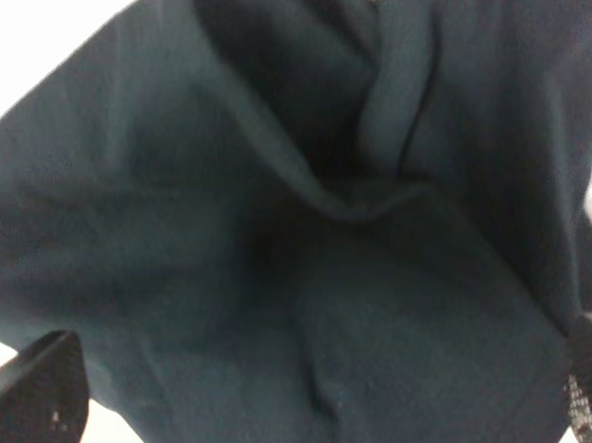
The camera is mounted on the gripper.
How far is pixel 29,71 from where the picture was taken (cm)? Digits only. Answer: 22.8
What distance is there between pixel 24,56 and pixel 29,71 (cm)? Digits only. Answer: 0.6
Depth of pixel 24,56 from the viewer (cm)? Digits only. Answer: 22.7
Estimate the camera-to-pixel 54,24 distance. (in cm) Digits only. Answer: 22.6
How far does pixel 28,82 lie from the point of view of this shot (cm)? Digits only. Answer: 22.9
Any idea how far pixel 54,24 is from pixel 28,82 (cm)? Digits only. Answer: 2.5
